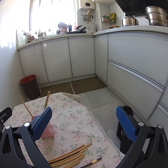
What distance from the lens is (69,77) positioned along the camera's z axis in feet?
4.26

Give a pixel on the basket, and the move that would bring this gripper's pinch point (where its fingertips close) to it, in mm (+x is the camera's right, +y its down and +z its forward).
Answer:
[48,131], offset (-150, 159, 140)

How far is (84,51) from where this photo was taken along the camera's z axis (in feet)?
3.83

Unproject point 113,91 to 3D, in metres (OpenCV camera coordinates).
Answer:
(0.400, 0.105, 1.031)

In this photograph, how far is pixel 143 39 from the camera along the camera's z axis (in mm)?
379

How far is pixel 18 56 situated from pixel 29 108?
918 millimetres

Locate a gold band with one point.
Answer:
(92, 162)

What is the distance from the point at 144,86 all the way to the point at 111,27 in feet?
3.61

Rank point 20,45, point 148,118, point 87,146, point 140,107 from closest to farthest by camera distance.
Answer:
point 87,146
point 148,118
point 140,107
point 20,45

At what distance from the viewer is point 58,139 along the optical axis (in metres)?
0.29

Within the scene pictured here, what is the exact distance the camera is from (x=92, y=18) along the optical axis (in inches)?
52.73

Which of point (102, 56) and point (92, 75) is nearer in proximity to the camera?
point (102, 56)

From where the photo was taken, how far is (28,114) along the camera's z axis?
41.1 cm

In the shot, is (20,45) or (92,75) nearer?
(20,45)

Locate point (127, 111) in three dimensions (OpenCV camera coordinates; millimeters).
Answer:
(336, 207, 523)

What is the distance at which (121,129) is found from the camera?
1.512 feet

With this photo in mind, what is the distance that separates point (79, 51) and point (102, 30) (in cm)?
71.7

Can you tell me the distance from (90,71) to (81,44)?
48.3 centimetres

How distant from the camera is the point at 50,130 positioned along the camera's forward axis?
28.8 centimetres
